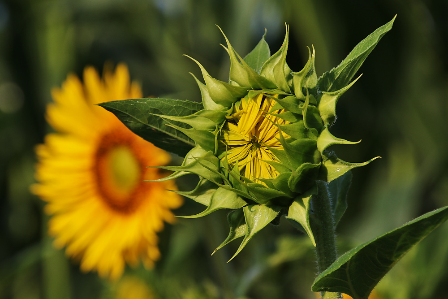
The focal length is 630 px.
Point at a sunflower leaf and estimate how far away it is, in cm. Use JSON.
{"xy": [156, 124], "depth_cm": 32.4}
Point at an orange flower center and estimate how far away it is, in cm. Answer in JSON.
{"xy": [118, 171], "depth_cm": 59.7}
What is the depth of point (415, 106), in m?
0.76
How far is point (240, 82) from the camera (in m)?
0.31
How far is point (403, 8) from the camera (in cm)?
72.6
